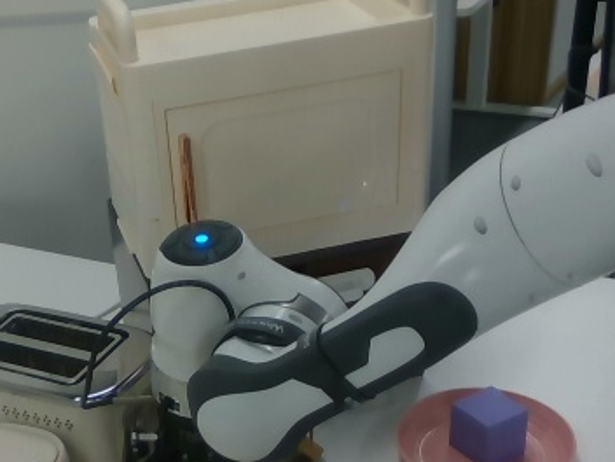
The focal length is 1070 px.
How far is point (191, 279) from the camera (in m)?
0.868
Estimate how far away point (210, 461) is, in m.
1.062
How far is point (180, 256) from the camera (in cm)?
87.2
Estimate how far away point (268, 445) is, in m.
0.824
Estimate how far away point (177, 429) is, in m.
1.007
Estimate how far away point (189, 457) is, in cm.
105.5
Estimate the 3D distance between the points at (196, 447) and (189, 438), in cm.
1.4
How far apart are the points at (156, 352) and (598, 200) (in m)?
0.425
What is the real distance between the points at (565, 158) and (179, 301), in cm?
33.9
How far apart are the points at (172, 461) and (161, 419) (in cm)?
5.8
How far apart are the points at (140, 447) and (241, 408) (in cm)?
25.8
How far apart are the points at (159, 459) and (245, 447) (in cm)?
26.5
